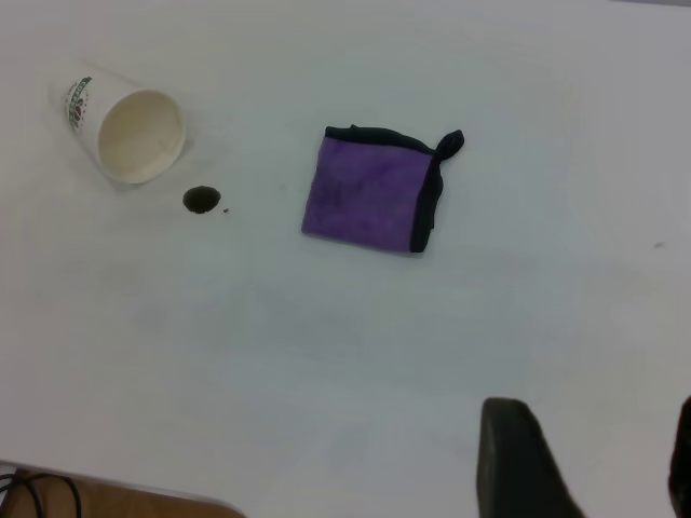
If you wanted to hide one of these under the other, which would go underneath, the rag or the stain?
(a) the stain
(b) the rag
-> (a) the stain
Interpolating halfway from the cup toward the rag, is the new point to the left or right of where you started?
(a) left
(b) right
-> (b) right
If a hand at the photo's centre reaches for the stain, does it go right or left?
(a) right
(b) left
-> (b) left
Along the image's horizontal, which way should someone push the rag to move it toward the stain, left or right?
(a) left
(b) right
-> (a) left
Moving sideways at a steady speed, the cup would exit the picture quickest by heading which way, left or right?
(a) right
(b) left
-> (b) left
